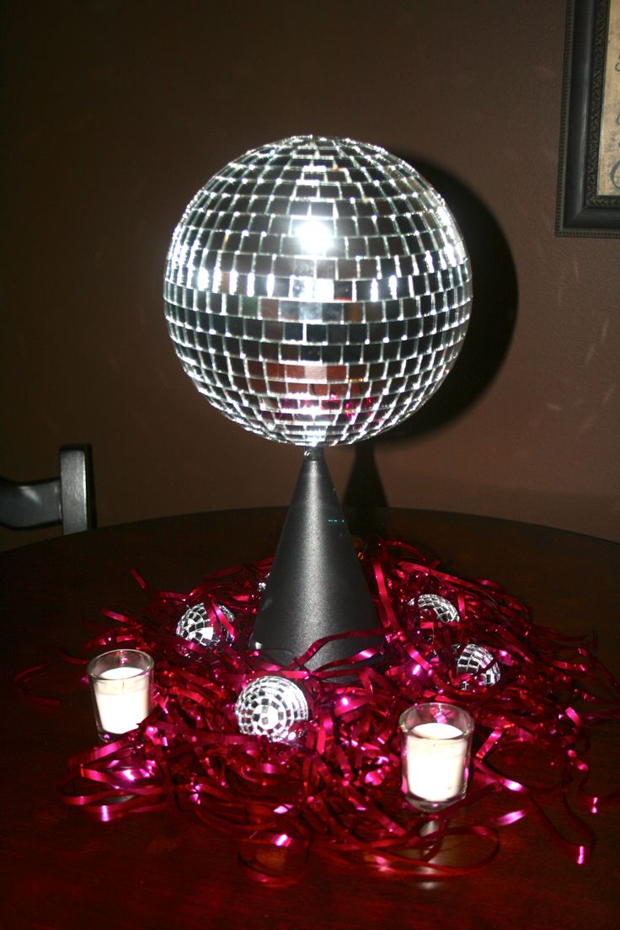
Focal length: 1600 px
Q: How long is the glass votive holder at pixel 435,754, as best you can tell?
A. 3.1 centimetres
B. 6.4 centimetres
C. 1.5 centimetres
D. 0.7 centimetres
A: B
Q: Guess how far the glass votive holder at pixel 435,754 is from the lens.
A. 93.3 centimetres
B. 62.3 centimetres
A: A
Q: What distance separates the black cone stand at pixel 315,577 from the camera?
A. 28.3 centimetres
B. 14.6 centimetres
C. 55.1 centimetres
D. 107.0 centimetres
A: D
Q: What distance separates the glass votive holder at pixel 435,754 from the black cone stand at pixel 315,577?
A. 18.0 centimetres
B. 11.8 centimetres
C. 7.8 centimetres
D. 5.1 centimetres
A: A
